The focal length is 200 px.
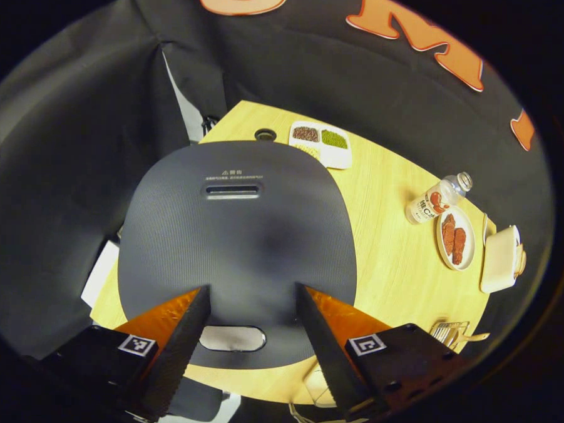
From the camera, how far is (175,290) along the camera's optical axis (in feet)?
0.419

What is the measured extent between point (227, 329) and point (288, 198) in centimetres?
13.1

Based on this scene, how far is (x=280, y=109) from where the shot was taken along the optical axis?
55.2 centimetres

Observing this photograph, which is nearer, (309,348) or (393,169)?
(309,348)

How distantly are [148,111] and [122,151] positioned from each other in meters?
0.224

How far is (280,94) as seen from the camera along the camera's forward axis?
21.31 inches

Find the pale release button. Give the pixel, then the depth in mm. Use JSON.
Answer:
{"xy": [231, 338], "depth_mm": 121}

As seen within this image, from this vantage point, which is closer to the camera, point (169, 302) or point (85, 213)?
point (169, 302)

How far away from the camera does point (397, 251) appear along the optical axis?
37.0 centimetres

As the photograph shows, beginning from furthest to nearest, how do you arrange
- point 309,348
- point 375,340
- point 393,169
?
point 393,169, point 309,348, point 375,340

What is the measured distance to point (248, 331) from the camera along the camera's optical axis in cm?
12.4

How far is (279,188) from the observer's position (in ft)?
0.571

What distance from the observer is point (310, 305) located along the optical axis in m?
0.117

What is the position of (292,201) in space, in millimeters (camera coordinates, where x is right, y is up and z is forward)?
(9, 10, 170)

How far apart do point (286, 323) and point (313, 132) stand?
492 mm

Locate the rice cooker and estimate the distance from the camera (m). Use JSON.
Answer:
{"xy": [236, 247], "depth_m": 0.148}

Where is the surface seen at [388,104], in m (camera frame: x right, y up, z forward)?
(0.291, 0.311, 0.397)

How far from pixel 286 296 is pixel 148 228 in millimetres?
132

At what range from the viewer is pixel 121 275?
123 millimetres
